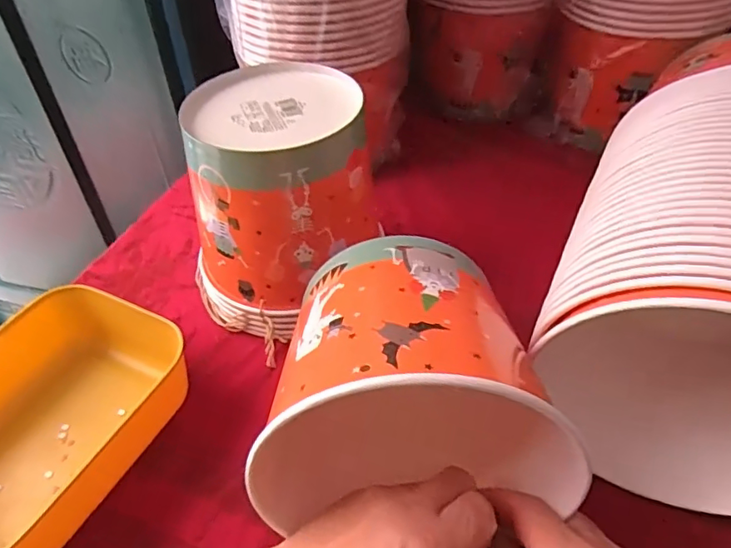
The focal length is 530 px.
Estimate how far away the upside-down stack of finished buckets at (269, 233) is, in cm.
42.7
